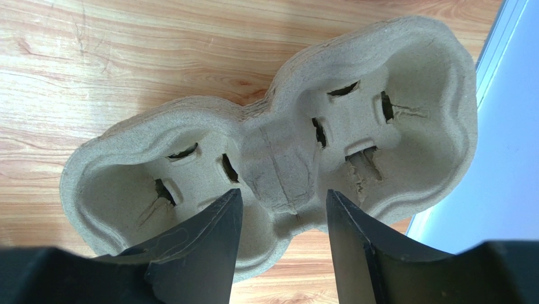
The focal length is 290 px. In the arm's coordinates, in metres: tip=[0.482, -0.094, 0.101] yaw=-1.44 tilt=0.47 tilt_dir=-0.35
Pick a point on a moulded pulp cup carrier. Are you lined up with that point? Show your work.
Moulded pulp cup carrier: pixel (285, 145)
Going straight down, the gripper lands at: (261, 138)
Error right in the image ≈ 0.001 m
Error up in the image ≈ 0.028 m (as if seen from straight overhead; perspective puts the point's pixel below the landing spot)
Image right, in the arm's axes = (cos(yaw), sin(yaw)) = (cos(-1.44), sin(-1.44)) = (0.130, -0.991)
Image up, in the arm's axes = (-sin(yaw), cos(yaw)) = (0.991, 0.130)
Move = error right × image right + error up × image up = 0.001 × (0.130, -0.991) + 0.028 × (0.991, 0.130) = (0.028, 0.003) m
New position = tip + move = (0.482, -0.094) + (0.028, 0.003) = (0.510, -0.091) m
Length of the move = √(0.028² + 0.003²) = 0.028 m
Lined up (within 0.02 m)? 0.028 ≥ 0.02, so no
